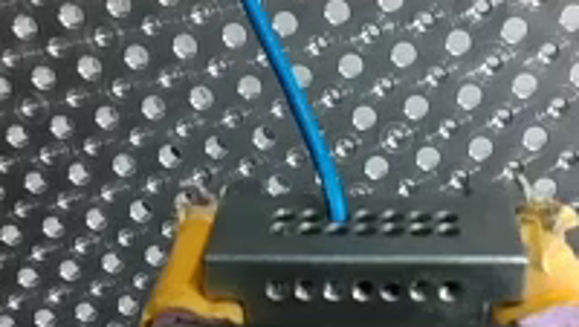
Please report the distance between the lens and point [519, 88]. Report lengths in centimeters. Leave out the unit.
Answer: 30.6
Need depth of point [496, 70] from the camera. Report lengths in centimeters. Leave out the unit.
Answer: 30.7
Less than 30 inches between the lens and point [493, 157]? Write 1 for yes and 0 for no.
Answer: 1
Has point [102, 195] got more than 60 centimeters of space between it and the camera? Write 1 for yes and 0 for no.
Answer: 0
